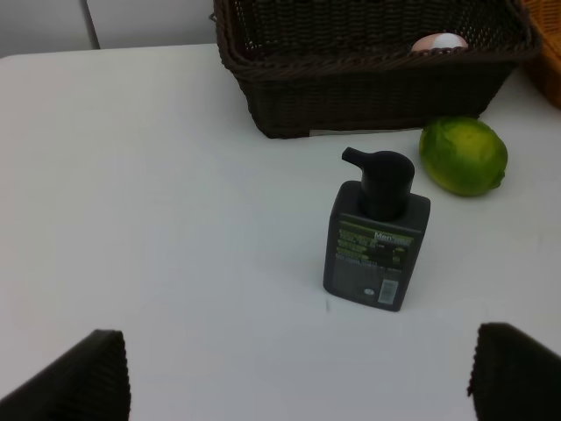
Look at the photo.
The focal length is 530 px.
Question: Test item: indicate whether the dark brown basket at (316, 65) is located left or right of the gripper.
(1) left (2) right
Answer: (2)

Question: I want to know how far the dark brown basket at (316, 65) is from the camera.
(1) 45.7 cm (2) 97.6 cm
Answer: (1)

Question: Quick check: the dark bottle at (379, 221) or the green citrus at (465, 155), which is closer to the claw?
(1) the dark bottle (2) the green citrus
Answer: (1)

